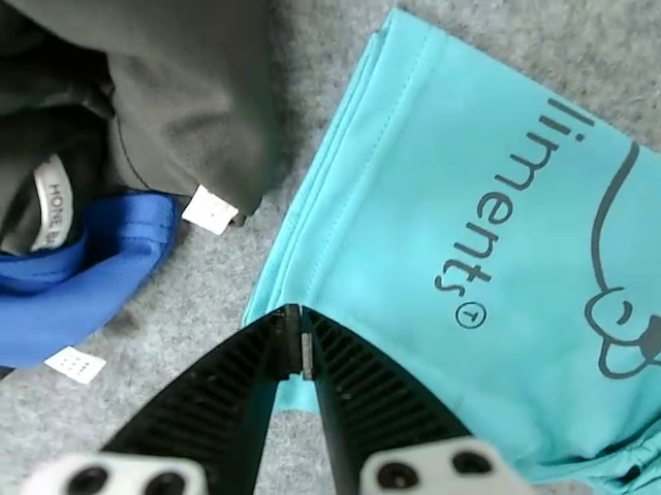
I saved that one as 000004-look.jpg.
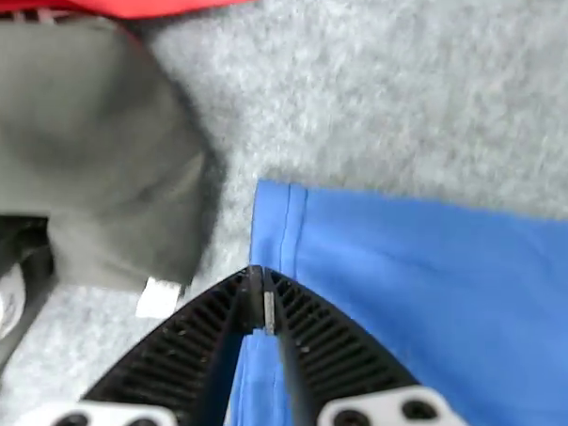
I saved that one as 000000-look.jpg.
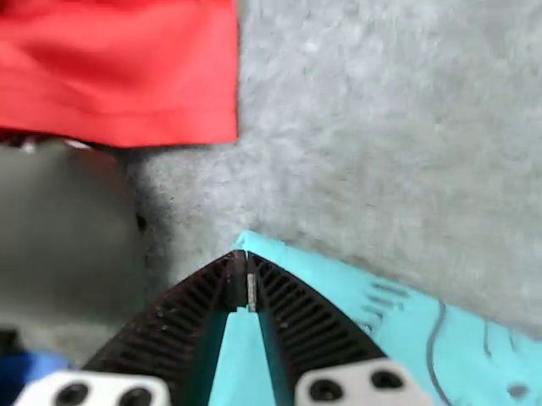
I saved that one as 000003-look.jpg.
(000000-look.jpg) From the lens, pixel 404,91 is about 145 millimeters away.
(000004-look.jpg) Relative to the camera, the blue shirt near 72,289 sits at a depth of 162 millimeters.
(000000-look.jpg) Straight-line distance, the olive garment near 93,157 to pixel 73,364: 124 millimeters.
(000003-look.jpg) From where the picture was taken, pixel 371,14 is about 151 millimeters away.
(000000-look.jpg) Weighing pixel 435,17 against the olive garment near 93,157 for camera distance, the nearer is the olive garment near 93,157.
